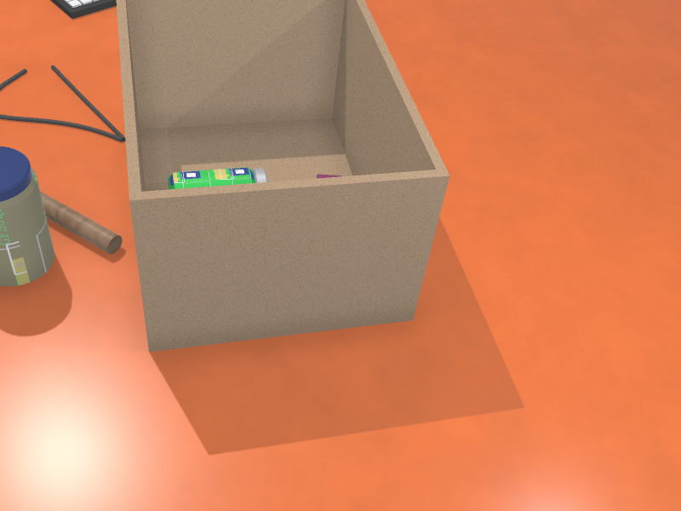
Can you tell how far point [200, 81] is from the camera in m? Reply in plain English.
Approximately 1.071 metres.
Which is the more faraway one, point [475, 224] or point [197, 297]? Reply in plain English.
That's point [475, 224].
I want to know how far point [22, 302] is from point [308, 148]. Use m. Reply in plain English.
My estimate is 0.440 metres.
What is the depth value of point [388, 233] in m? Reply in plain English.
The camera is 0.797 metres from point [388, 233].
If I'm looking through this camera, how far away is point [308, 148] in m? Reply in plain English.
It's roughly 1.112 metres from the lens.
For this image, determine the depth of point [22, 302]. Use m. Reply in plain English.
Its depth is about 0.876 metres.
